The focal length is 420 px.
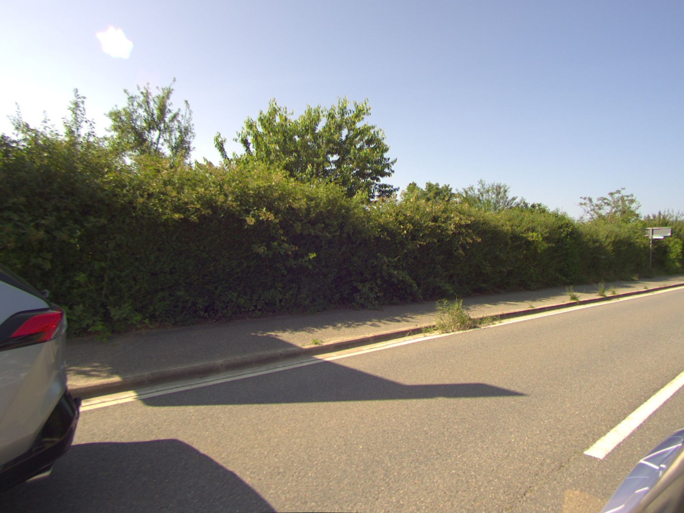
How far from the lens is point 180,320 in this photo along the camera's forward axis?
7745 mm

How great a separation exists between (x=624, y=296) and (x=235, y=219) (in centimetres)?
1579

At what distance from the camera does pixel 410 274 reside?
455 inches

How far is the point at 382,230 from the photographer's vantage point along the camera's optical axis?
38.3 feet

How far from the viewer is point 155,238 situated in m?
7.60

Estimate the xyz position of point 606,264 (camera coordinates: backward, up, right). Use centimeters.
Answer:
(-2442, -42, 1450)

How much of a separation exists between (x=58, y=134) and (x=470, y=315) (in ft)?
28.9

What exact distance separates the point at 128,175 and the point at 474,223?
37.1 feet

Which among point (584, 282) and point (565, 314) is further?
point (584, 282)

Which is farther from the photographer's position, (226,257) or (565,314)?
(565,314)

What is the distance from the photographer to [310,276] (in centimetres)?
1014

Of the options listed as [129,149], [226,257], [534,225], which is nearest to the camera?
[226,257]

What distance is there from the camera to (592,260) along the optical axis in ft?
76.6

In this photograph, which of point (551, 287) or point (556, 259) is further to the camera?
point (556, 259)

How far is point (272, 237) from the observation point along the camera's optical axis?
9.33 metres

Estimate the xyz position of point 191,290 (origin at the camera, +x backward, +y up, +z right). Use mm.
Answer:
(-8096, -648, -2931)

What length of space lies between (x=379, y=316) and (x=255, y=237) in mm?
3246

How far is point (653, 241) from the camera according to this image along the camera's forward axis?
32319 mm

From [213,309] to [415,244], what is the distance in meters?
6.36

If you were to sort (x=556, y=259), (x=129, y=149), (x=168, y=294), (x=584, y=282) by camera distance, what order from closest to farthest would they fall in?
(x=168, y=294)
(x=129, y=149)
(x=556, y=259)
(x=584, y=282)

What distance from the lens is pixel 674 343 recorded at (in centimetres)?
777

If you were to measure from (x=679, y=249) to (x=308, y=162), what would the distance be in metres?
38.8

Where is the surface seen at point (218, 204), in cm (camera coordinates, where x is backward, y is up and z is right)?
(-829, 100, -247)
